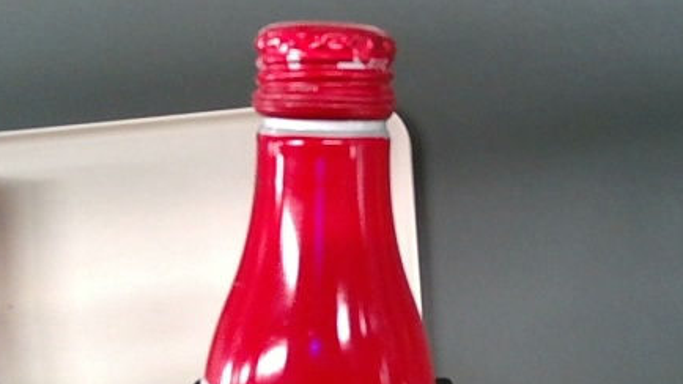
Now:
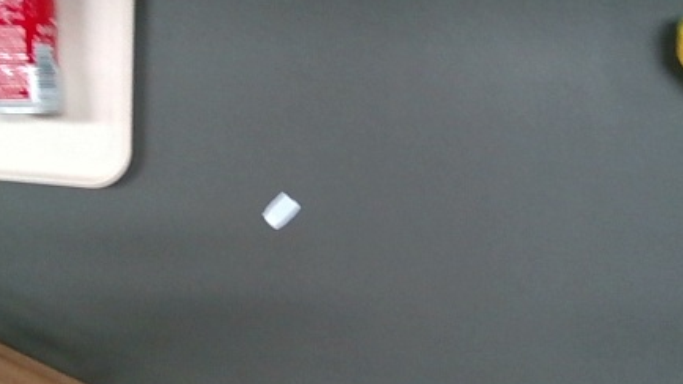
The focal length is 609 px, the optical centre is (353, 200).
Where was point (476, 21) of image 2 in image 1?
out of view
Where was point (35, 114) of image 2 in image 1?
out of view
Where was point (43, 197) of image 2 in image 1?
out of view
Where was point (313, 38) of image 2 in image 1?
[649, 270]
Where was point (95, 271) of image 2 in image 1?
out of view
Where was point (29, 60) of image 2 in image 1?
hidden
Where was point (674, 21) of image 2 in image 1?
out of view
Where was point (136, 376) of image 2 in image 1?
out of view
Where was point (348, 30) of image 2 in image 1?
out of view
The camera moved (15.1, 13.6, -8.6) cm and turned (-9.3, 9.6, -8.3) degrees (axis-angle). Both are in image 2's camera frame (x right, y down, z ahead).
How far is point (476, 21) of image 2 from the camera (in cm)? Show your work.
In image 1: out of view, so can't triangulate
Depth ≈ 50.2 cm
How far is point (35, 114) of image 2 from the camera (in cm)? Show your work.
In image 1: out of view, so can't triangulate
Depth ≈ 51.0 cm
